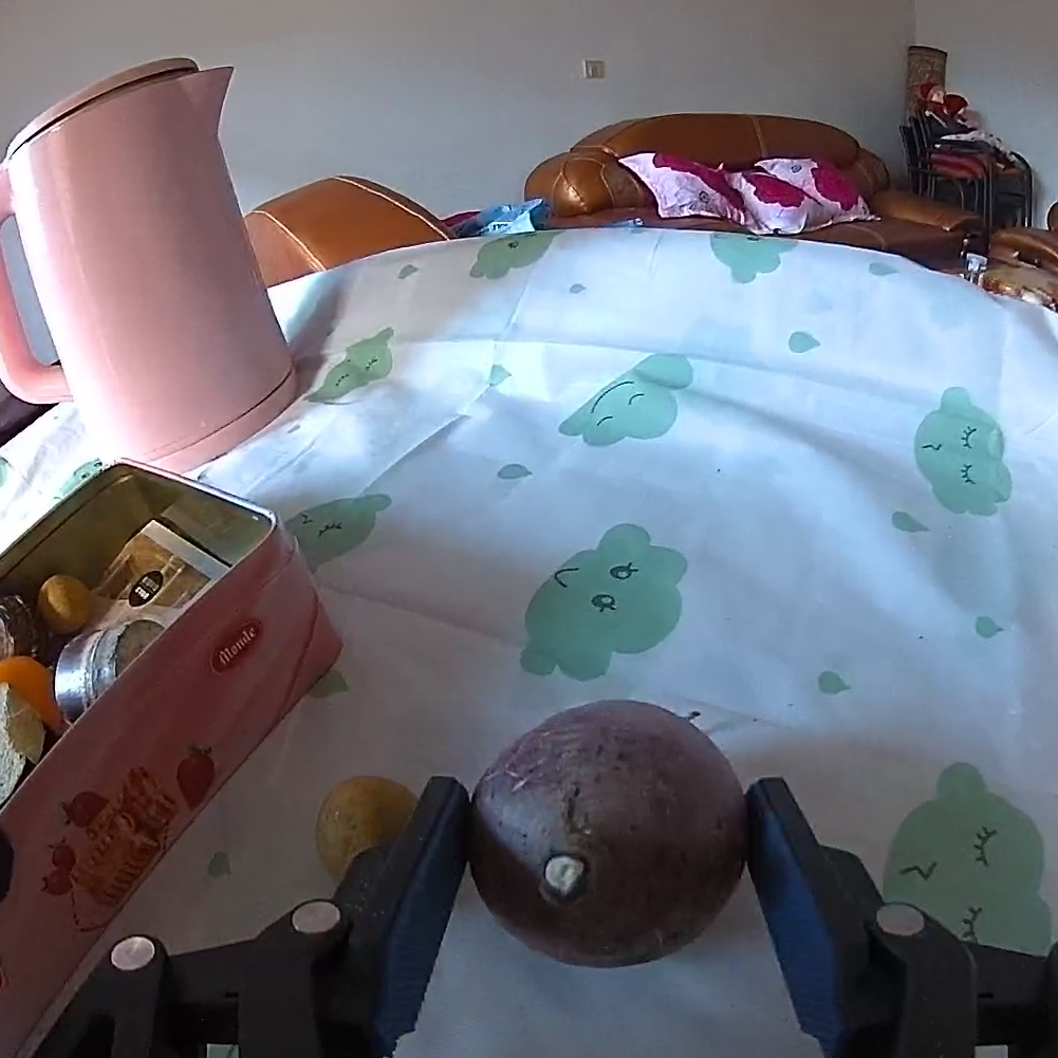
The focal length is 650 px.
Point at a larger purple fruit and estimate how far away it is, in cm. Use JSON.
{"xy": [609, 823], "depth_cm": 9.6}
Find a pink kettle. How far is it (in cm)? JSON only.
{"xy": [105, 275], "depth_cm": 21.5}
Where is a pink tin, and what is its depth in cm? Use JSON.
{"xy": [128, 776], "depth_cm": 12.7}
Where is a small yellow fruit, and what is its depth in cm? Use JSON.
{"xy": [369, 810], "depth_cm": 12.4}
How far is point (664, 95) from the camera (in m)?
2.18
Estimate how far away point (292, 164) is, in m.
1.67
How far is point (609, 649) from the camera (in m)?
0.18
